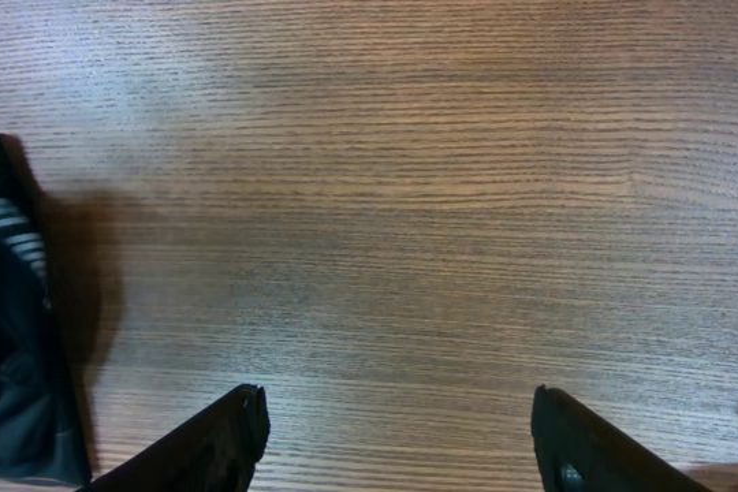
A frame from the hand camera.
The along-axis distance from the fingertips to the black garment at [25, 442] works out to 91 millimeters.
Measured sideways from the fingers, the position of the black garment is 193 millimeters to the left.
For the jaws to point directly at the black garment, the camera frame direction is down.
